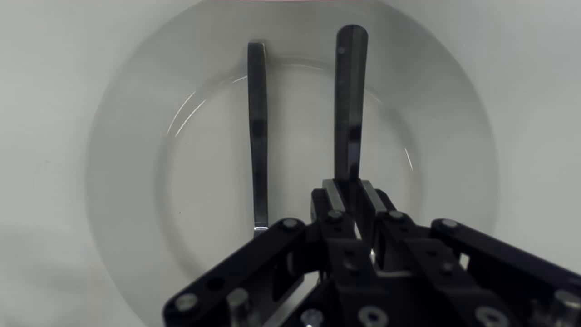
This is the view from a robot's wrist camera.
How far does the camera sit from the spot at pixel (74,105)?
21.8 centimetres
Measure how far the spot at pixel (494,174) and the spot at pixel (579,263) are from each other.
10.8 centimetres
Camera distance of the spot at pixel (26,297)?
23.7 centimetres
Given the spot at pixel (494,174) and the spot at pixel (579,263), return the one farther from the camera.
the spot at pixel (579,263)
